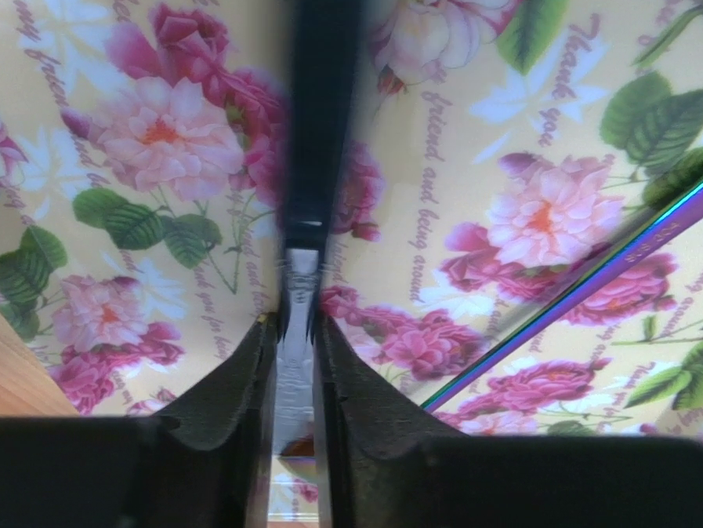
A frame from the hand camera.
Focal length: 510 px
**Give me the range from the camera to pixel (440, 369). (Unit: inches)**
6.6 inches

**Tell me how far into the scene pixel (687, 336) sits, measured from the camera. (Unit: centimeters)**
16.1 centimeters

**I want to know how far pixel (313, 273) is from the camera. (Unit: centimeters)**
13.3 centimeters

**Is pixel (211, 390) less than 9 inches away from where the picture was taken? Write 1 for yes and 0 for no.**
1

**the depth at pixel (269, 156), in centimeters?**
11.1 centimeters

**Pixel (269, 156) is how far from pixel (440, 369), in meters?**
0.094 meters

